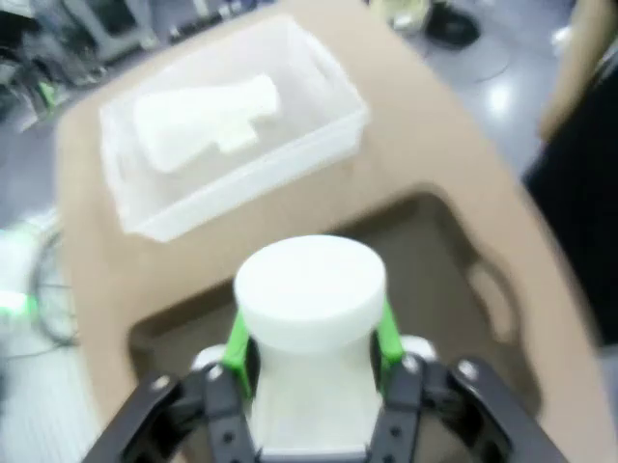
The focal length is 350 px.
By my estimate, the spot at pixel <70, 200> is 0.440 meters from the camera.
In camera coordinates, the spot at pixel <155, 302> has a depth of 0.380 meters.
The spot at pixel <521, 151> appears at a camera distance of 1.291 meters.
The spot at pixel <573, 345> has a depth from the camera of 0.314 meters.
The scene depth at the spot at pixel <52, 204> is 1.481 meters.
